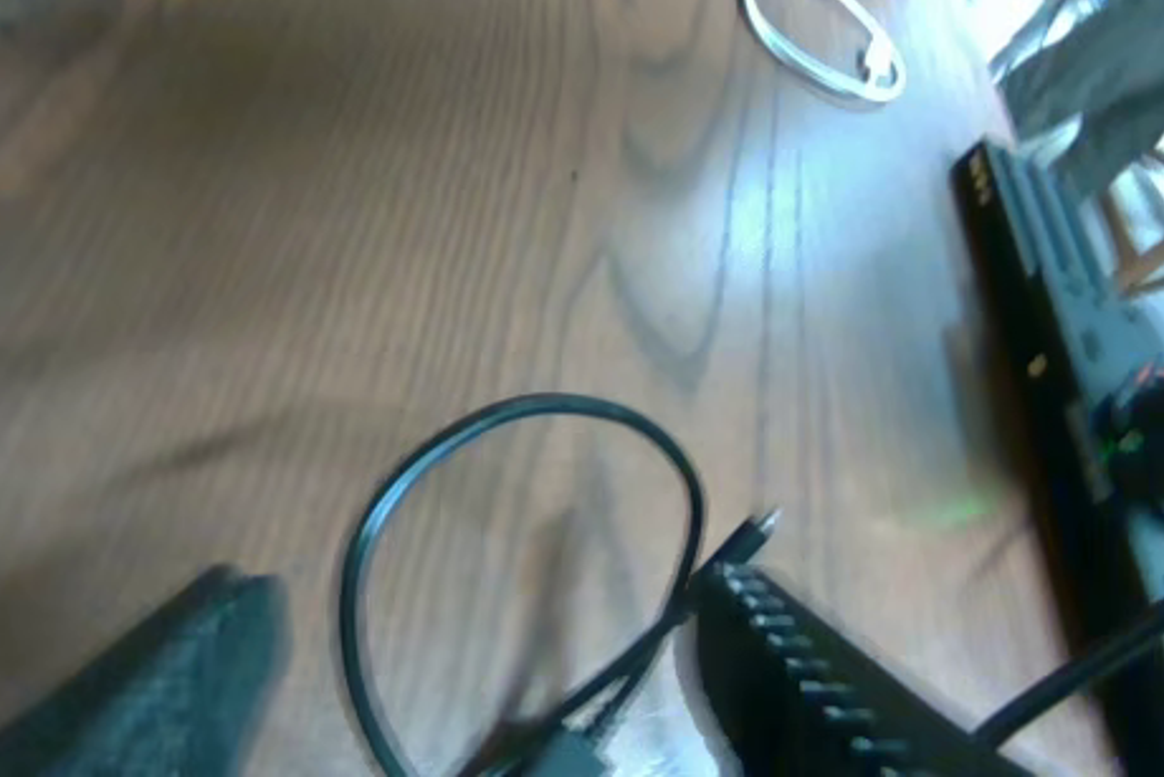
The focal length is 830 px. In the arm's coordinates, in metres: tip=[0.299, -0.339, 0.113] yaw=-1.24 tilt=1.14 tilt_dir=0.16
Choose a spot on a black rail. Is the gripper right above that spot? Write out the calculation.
Black rail: at (1051, 401)
Where the gripper would land: (300, 772)
Gap right in the image ≈ 0.295 m
Gap up in the image ≈ 0.155 m
Image right, in the arm's axes = (cos(yaw), sin(yaw)) = (cos(-1.24), sin(-1.24)) = (0.325, -0.946)
Image up, in the arm's axes = (-sin(yaw), cos(yaw)) = (0.946, 0.325)
Move = gap right × image right + gap up × image up = 0.295 × (0.325, -0.946) + 0.155 × (0.946, 0.325) = (0.243, -0.229) m
Goal = tip + move = (0.299, -0.339) + (0.243, -0.229) = (0.542, -0.568) m
Distance to move = √(0.243² + (-0.229)²) = 0.334 m
Lined up (within 0.02 m)? 0.334 ≥ 0.02, so no
